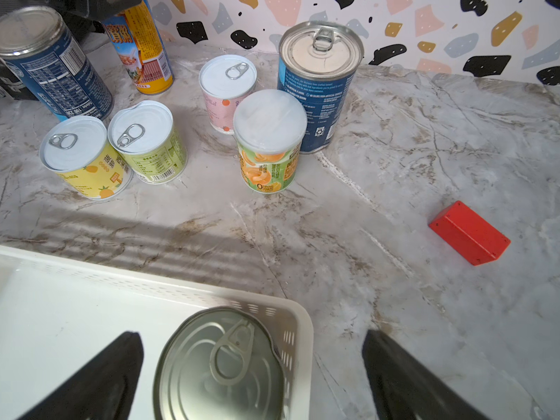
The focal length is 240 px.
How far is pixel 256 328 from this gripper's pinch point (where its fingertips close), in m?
0.050

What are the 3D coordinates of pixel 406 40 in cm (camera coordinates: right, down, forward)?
(19.8, -25.3, 40.0)

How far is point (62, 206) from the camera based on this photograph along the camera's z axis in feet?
0.897

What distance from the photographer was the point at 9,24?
243 millimetres

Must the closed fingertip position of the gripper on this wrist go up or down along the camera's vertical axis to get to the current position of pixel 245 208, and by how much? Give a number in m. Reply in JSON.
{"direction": "up", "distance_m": 0.052}

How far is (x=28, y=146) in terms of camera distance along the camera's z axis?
30.6 cm

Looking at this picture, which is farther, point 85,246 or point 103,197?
point 103,197

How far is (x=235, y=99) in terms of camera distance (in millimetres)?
289

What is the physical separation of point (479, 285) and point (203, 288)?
286mm

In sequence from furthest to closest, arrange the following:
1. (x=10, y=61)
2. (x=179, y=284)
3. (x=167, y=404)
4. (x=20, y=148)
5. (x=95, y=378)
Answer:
(x=20, y=148)
(x=10, y=61)
(x=179, y=284)
(x=167, y=404)
(x=95, y=378)

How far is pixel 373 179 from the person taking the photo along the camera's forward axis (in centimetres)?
32.1

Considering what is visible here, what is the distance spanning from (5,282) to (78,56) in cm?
26.9

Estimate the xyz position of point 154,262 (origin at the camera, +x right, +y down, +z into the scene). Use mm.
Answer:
(-144, 56, 256)

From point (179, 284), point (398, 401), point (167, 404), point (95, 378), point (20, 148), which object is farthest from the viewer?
point (20, 148)

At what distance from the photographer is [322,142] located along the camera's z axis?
317mm

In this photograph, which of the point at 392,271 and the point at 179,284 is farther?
the point at 392,271

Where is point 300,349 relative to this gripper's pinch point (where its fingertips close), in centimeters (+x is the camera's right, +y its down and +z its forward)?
(2.3, 3.8, 6.7)

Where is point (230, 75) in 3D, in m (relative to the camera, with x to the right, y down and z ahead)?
(-0.066, -0.164, 0.301)

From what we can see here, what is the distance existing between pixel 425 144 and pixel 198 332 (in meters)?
0.358

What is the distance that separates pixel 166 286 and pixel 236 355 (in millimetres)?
79

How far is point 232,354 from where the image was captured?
0.445 ft

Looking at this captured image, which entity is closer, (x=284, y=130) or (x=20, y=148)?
(x=284, y=130)

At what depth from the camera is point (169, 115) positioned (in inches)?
10.43

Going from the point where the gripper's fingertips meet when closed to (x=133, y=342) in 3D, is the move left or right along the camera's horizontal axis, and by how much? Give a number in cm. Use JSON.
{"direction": "left", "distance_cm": 4.6}

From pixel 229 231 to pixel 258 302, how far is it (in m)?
0.121

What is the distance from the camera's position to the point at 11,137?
0.311m

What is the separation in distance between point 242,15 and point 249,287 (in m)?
0.415
